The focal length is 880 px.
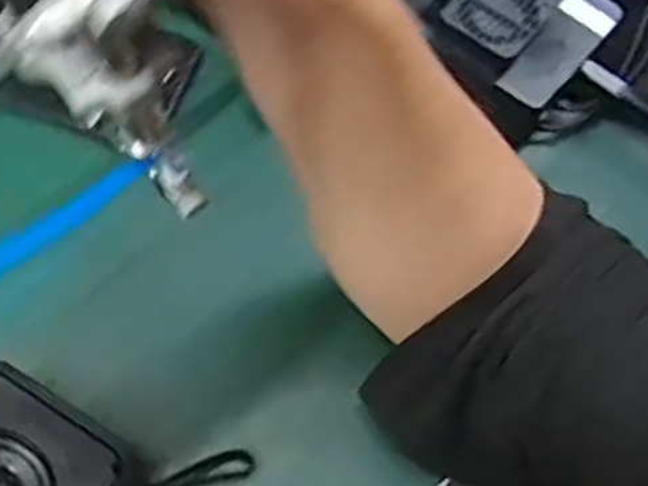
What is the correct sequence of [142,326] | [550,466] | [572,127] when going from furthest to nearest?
[572,127] → [142,326] → [550,466]

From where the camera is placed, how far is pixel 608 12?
0.460 meters

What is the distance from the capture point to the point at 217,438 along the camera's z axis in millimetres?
408

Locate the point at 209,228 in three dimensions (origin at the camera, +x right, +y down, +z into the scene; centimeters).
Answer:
(-5.2, -0.6, 38.8)

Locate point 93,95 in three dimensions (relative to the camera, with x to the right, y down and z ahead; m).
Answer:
(-0.061, -0.039, 0.226)

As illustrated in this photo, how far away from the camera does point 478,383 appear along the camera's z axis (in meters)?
0.354

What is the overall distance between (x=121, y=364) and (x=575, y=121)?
0.916 feet

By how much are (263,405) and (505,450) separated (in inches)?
4.22

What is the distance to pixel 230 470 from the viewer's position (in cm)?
39.7

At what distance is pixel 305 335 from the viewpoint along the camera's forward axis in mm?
402

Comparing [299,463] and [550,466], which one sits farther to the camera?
[299,463]

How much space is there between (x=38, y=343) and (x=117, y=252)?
58mm

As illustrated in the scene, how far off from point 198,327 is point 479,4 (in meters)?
0.207

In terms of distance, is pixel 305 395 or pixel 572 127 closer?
pixel 305 395

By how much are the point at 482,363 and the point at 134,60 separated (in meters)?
0.190

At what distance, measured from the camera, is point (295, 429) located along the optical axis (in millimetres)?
410

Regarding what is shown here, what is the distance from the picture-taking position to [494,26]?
44.0 cm

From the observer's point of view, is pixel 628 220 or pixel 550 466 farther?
pixel 628 220

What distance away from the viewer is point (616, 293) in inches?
13.17

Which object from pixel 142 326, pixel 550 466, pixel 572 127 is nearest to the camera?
pixel 550 466

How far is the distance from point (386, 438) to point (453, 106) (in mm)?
170

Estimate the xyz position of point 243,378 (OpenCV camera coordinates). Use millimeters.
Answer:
(-38, 62, 406)

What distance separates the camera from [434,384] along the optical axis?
1.189ft
